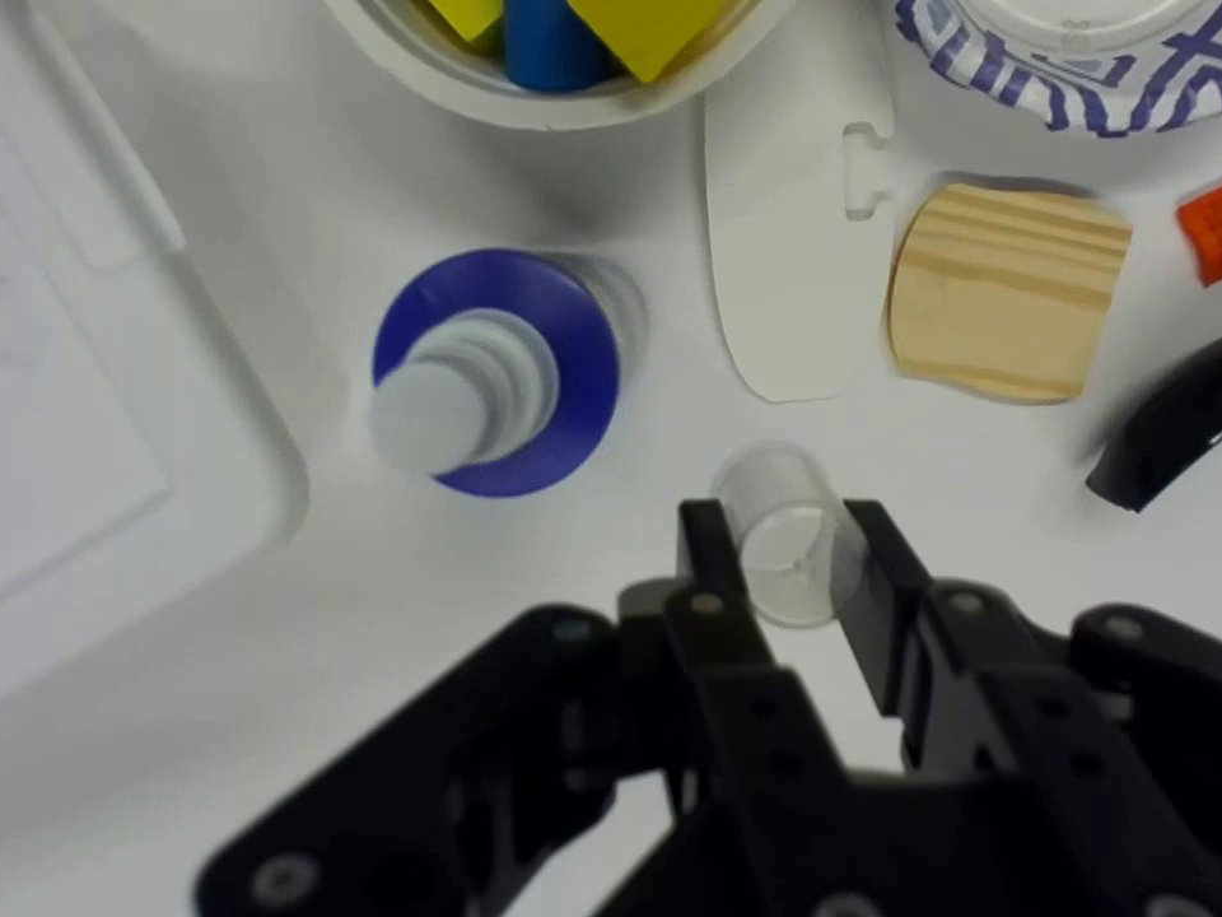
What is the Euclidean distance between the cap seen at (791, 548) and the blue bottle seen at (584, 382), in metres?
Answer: 0.057
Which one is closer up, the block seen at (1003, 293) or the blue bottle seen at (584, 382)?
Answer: blue bottle
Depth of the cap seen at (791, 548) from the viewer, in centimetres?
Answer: 15.7
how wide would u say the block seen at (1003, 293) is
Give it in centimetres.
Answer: 7.1
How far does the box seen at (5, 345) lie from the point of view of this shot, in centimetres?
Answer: 21.6
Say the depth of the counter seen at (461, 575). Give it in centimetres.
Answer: 34.8
